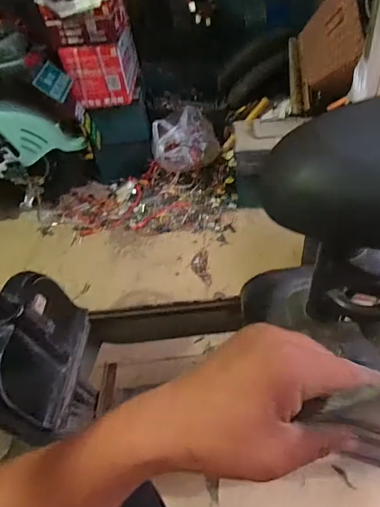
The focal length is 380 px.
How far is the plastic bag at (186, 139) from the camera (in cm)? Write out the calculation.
Edges: (152, 144), (220, 144)
Real size ≈ 26.7 cm
Size in pixels = 220 − 152 = 68 px
Depth = focal length × real size / size in pixels = 380 × 26.7 / 68 = 149.2 cm
